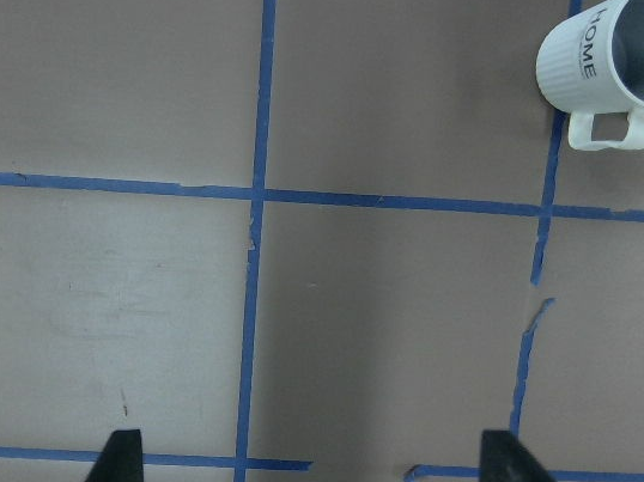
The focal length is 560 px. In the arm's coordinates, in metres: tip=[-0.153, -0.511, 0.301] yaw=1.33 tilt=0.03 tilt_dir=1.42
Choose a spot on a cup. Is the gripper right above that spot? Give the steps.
Cup: at (589, 68)
Spot straight below the gripper: (271, 273)
Error right in the picture ≈ 0.213 m
Error up in the picture ≈ 0.148 m
Picture right, in the arm's axes = (cos(yaw), sin(yaw)) = (cos(1.33), sin(1.33)) = (0.238, 0.971)
Picture up, in the arm's axes = (-sin(yaw), cos(yaw)) = (-0.971, 0.238)
Move = error right * picture right + error up * picture up = 0.213 * (0.238, 0.971) + 0.148 * (-0.971, 0.238) = (-0.093, 0.242) m
New position = tip + move = (-0.153, -0.511) + (-0.093, 0.242) = (-0.246, -0.269) m
Length of the move = sqrt((-0.093)^2 + 0.242^2) = 0.259 m
Lined up (within 0.02 m)? 0.259 >= 0.02, so no
